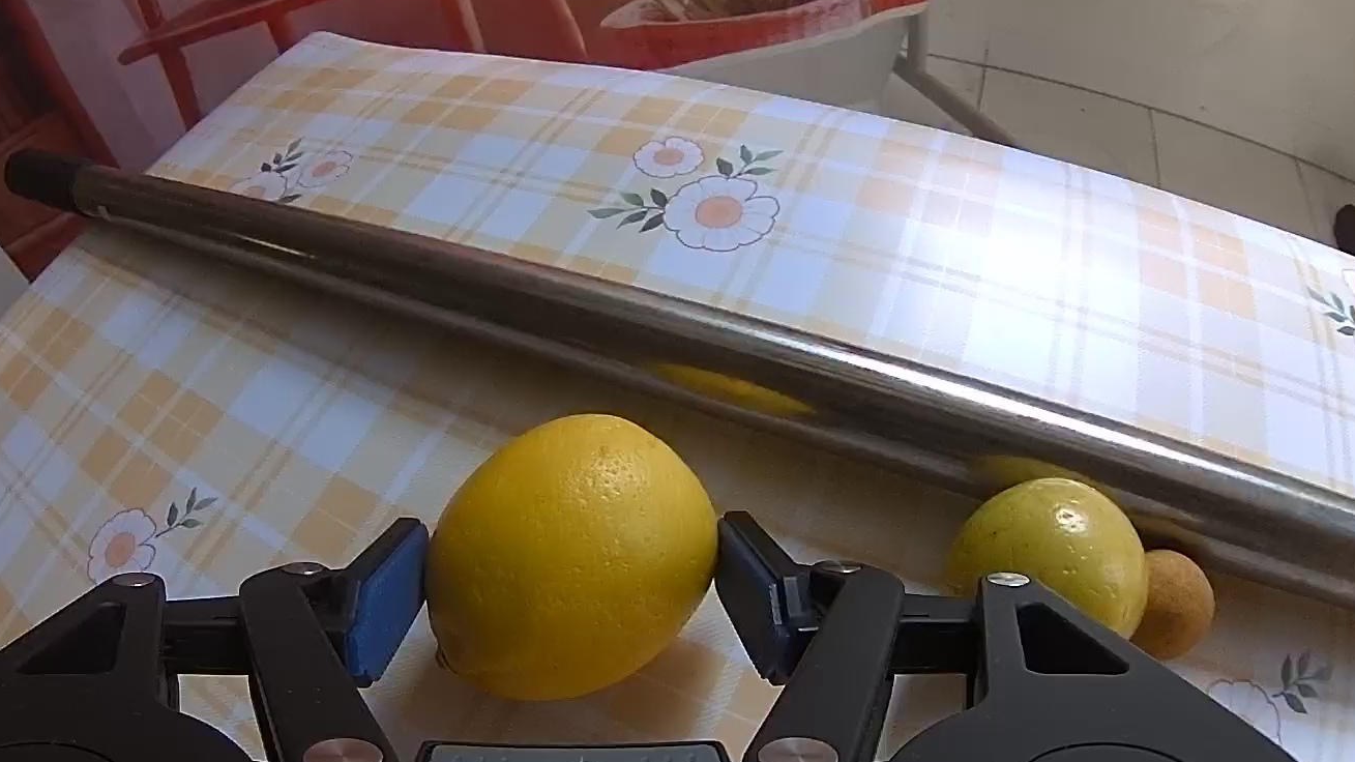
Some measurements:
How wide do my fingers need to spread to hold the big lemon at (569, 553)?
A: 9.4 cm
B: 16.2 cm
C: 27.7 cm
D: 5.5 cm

D: 5.5 cm

